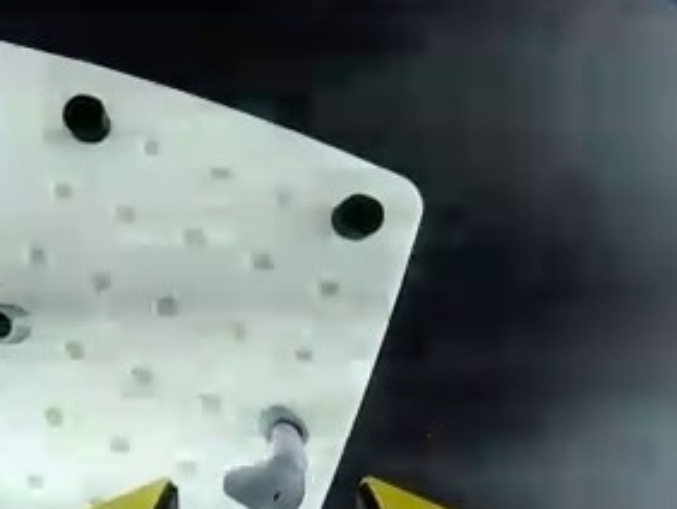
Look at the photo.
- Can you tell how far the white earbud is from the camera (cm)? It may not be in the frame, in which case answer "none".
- Approximately 10.3 cm.
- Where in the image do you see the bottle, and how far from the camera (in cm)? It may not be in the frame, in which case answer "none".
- none
